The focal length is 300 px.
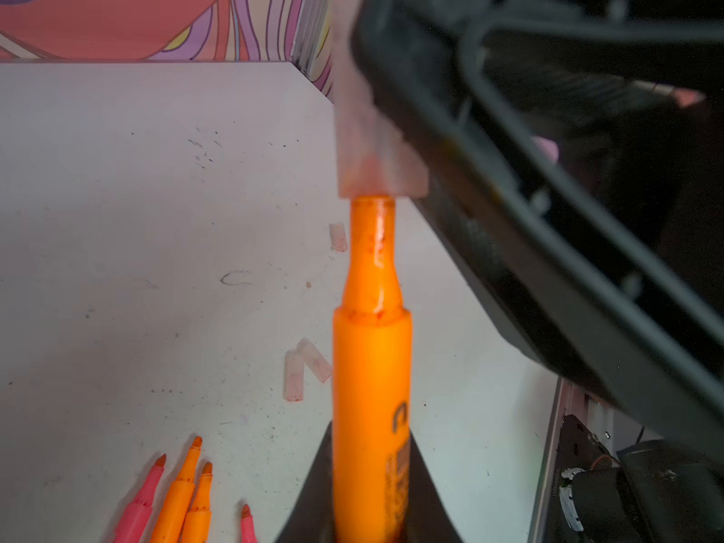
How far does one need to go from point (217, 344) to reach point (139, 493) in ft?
0.339

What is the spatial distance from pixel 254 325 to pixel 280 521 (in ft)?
0.478

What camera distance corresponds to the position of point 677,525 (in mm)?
228

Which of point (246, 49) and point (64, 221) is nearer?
point (64, 221)

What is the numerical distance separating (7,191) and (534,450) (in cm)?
57.4

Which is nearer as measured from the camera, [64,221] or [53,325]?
[53,325]

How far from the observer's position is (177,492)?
0.199 meters

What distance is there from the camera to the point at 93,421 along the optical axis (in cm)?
20.9

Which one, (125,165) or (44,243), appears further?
(125,165)

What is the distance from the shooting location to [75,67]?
36.6cm

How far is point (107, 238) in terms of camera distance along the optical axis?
276 millimetres

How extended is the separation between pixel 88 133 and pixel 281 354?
0.304 metres

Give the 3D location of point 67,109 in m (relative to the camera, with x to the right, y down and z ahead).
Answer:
(-0.318, -0.164, 0.330)

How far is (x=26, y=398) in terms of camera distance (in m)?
0.202

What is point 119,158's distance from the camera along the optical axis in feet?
1.069

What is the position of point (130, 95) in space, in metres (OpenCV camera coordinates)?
(-0.287, -0.204, 0.378)

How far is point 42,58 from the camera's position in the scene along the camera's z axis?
1.220ft
